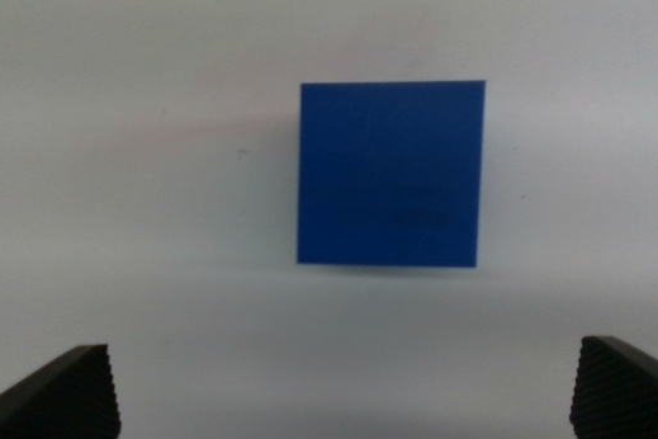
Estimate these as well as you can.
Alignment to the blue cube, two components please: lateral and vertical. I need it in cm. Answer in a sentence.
Lining up the fingers on the blue cube means moving them 1.1 centimetres right and 3.9 centimetres up.
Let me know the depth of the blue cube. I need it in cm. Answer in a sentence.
Along the camera's viewing axis, the blue cube is 15.5 centimetres out.
